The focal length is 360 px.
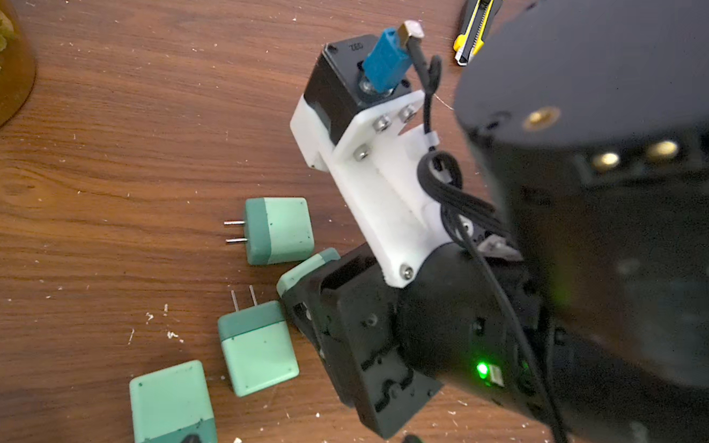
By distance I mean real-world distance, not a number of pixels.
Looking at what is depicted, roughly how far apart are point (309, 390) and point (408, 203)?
5.88 inches

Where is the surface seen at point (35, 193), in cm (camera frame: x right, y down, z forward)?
(-22.2, -1.9, 22.0)

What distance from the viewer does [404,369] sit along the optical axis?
0.499ft

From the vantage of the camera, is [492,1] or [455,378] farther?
[492,1]

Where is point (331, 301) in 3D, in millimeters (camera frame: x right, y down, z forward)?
(-10, 30, 143)

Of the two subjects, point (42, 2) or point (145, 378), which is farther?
point (42, 2)

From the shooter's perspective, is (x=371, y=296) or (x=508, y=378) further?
(x=371, y=296)

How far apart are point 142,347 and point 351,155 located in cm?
17.5

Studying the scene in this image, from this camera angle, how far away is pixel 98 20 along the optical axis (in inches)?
11.62

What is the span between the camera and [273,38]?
1.179 ft

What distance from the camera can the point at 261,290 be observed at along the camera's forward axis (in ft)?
0.824

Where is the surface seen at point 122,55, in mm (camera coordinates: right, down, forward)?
(-201, -134, 289)

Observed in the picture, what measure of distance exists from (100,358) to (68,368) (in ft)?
0.058

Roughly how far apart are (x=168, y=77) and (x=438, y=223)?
0.269 metres

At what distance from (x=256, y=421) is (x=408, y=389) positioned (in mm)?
118

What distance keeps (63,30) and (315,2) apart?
0.248 metres

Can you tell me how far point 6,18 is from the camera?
8.61 inches

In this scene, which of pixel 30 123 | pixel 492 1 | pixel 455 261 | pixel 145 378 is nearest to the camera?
pixel 455 261

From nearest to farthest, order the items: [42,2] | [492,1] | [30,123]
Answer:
[30,123]
[42,2]
[492,1]

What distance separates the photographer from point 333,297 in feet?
0.465

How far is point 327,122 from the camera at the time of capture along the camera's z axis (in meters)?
0.153

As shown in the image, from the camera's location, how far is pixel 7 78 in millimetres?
226

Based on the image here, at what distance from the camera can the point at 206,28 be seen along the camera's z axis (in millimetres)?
335
